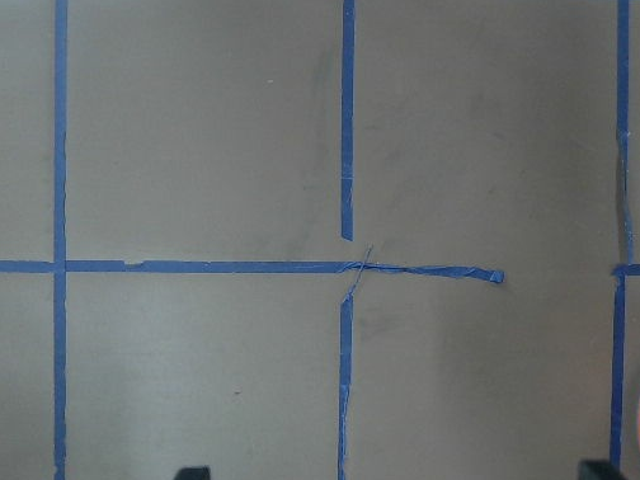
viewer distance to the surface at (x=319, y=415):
19.9 inches
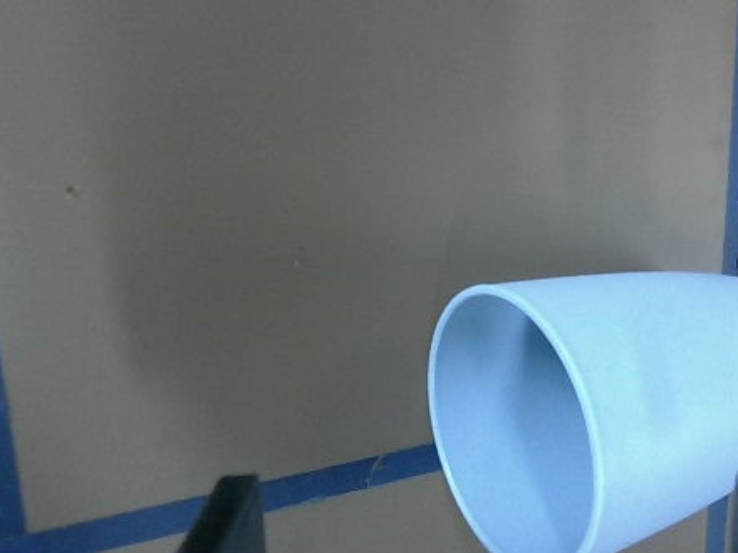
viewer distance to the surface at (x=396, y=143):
8.8 inches
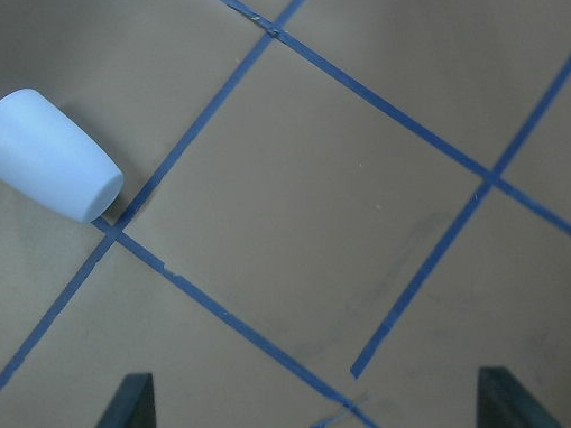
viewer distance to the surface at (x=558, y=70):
18.7 inches
